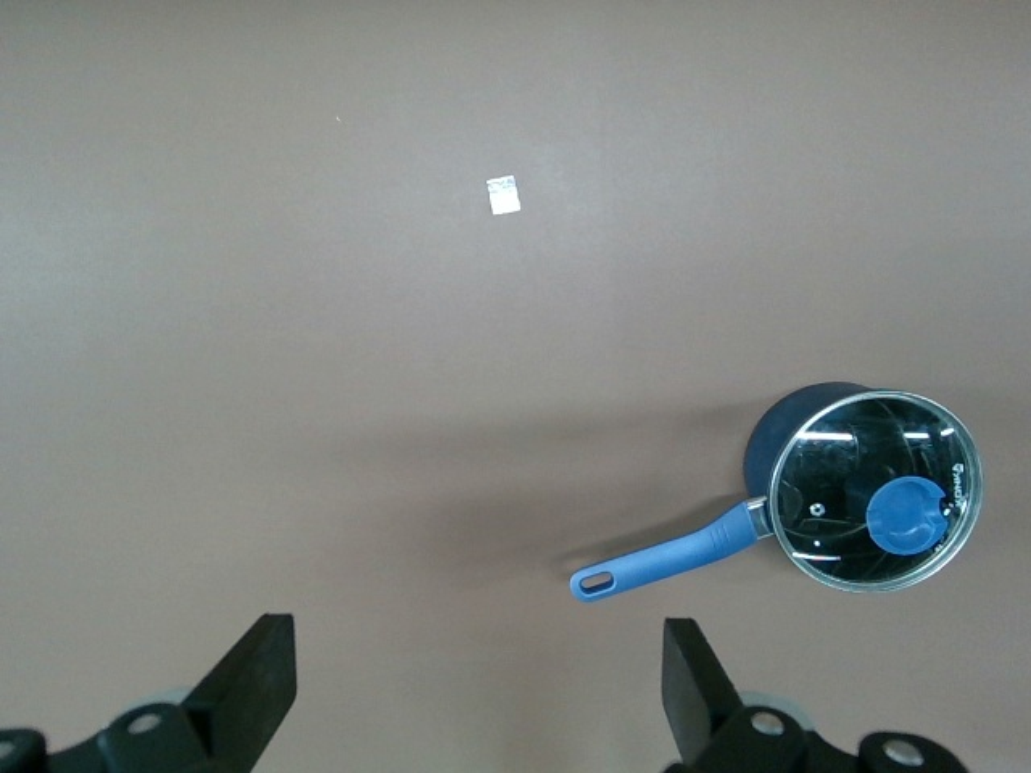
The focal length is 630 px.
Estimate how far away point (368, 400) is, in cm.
58.4
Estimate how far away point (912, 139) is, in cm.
53.5
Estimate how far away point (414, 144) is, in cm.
54.6
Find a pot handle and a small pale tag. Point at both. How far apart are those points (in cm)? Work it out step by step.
Pot handle: at (669, 559), depth ~ 50.2 cm
Small pale tag: at (503, 194), depth ~ 55.1 cm
Offset across the image ~ 33.8 cm
Depth offset = 55.1 - 50.2 = 4.9 cm
Total distance = sqrt(offset across the image**2 + depth offset**2) = sqrt(33.8**2 + 4.9**2) = 34.2 cm
